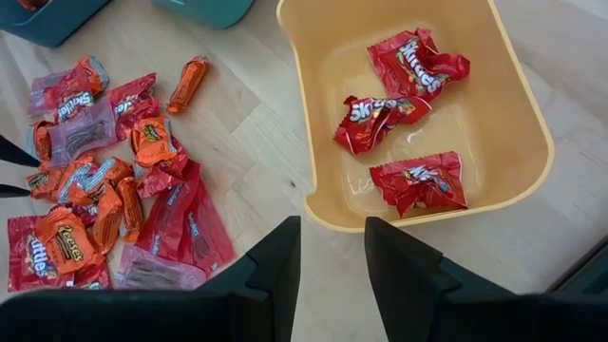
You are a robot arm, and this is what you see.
How far in front of the tool tip does the yellow bowl at (532, 113) sit along the gripper's pointing direction, ignoring sideways offset (cm)? No need to be exact.
=> 7 centimeters
I need to center on the yellow bowl at (532, 113). Shift left or right?
=> Right
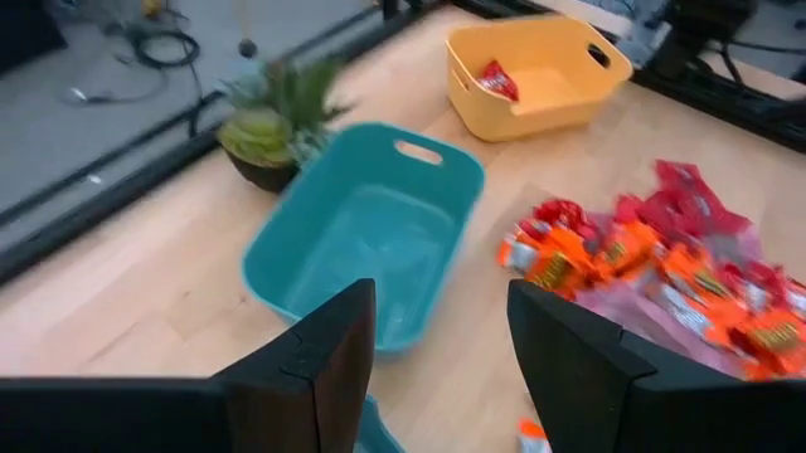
How far in front of the tool tip does the lighter teal bowl at (365, 239) sit along the gripper's pointing direction, ignoring sideways offset (cm)? No need to be exact.
=> 28 centimeters
I need to center on the lighter teal bowl at (365, 239). Shift left or right?
=> Left
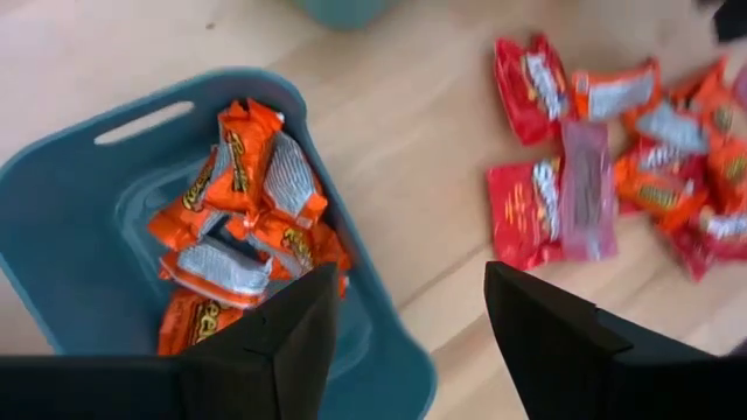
How far in front of the tool tip does the blue bowl at (70, 222) sit along the gripper's pointing direction, ignoring sideways offset (cm)? No need to be exact.
=> 8 centimeters
I need to center on the blue bowl at (70, 222). Shift left or right?
=> Left
